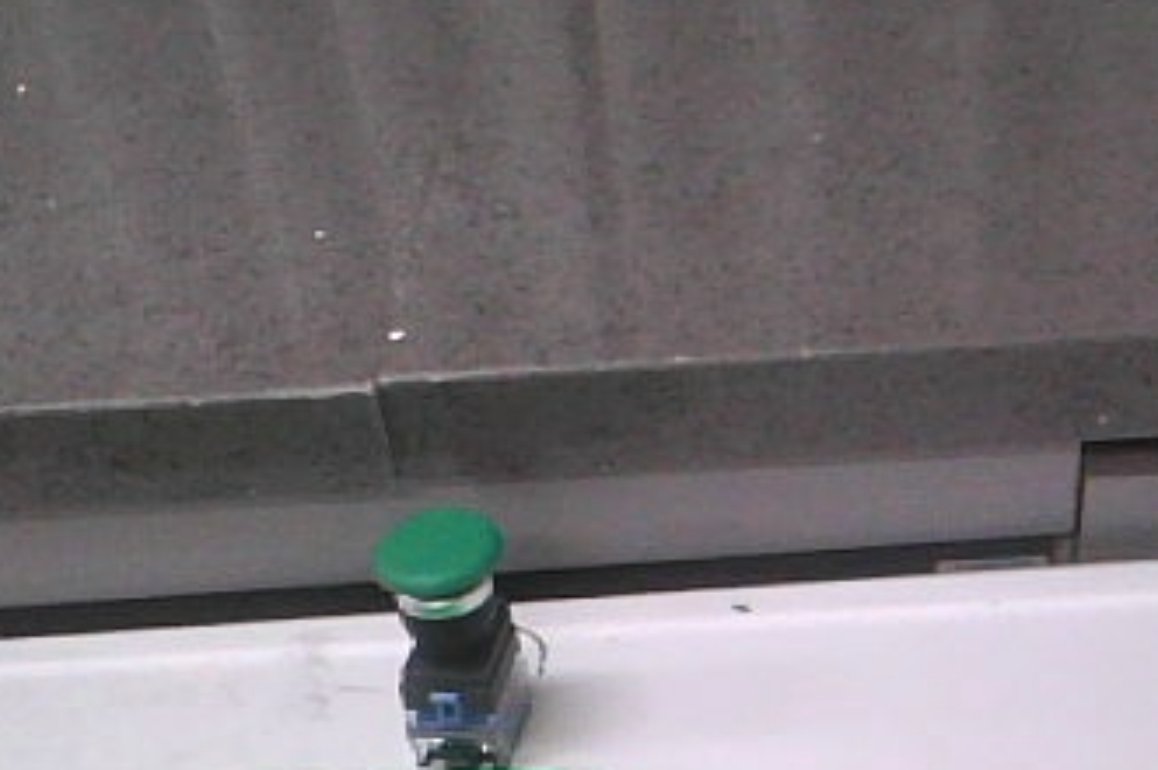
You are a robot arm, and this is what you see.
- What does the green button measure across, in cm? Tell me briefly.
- Close to 3.5 cm.
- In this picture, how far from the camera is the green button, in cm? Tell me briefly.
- Looks like 49.4 cm.
